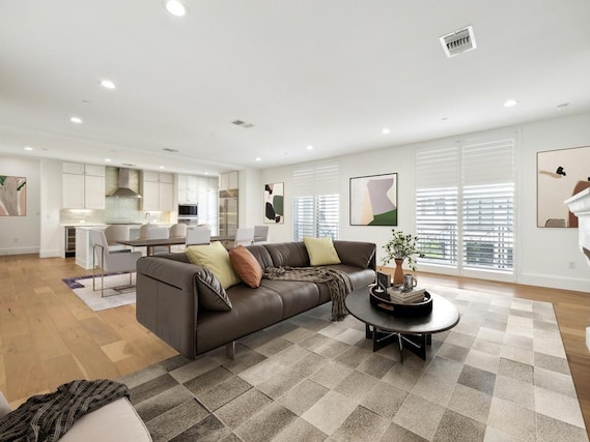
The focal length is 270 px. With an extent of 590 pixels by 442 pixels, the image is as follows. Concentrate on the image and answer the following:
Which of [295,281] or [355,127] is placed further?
[355,127]

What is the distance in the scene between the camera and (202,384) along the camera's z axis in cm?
181

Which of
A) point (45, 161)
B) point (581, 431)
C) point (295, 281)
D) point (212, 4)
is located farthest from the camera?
point (45, 161)

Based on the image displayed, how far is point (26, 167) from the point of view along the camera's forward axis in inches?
293

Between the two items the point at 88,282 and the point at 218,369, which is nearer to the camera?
the point at 218,369

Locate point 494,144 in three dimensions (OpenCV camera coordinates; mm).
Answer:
(3351, -1292, 4589)

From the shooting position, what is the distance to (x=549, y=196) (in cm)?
409

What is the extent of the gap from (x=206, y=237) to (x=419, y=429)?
4012 millimetres

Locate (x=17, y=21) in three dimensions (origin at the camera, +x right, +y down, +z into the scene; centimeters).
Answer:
(-212, -153, 210)

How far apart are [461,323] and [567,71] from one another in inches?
111

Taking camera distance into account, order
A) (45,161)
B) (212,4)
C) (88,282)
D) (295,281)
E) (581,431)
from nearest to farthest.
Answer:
1. (581,431)
2. (212,4)
3. (295,281)
4. (88,282)
5. (45,161)

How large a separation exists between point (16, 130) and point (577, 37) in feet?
24.4

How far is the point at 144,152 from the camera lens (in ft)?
20.5

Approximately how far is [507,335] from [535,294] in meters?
1.89

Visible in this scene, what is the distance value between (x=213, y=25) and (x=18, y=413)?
99.2 inches

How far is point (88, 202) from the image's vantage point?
766 centimetres

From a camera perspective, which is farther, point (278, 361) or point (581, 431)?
point (278, 361)

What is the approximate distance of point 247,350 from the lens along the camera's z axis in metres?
2.25

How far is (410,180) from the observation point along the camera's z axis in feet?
18.1

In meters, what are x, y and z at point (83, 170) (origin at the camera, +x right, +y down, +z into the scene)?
(-5.81, -1.40, 7.57)

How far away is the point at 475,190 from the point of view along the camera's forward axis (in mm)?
4755

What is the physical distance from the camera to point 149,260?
2.35m

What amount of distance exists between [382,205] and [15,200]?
9414 millimetres
